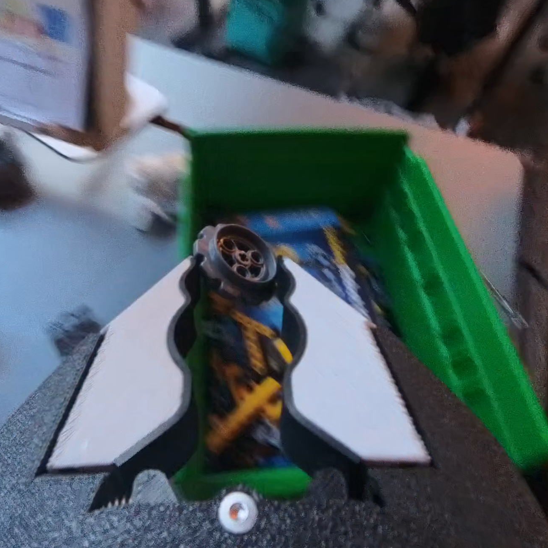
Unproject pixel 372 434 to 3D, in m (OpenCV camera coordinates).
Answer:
(0.019, 0.032, 0.068)

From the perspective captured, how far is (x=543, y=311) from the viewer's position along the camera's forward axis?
1.206ft

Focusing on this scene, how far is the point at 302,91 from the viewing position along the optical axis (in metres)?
0.540

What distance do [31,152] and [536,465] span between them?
0.587 meters

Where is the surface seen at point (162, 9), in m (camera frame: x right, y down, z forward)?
(-0.653, -1.487, 1.986)

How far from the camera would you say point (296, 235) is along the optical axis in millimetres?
355

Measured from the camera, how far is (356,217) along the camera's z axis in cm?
41.1

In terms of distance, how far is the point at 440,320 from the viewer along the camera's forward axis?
28.7 cm

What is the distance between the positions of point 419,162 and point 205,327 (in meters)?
0.236

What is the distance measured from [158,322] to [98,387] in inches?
1.00

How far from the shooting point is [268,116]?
0.499 meters

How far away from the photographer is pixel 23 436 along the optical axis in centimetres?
6.0

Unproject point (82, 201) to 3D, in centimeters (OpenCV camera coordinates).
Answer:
(-22.3, -8.1, 37.6)

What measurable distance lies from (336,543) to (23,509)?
49 millimetres

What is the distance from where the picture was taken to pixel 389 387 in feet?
0.260

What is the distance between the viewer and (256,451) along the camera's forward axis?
0.247 m
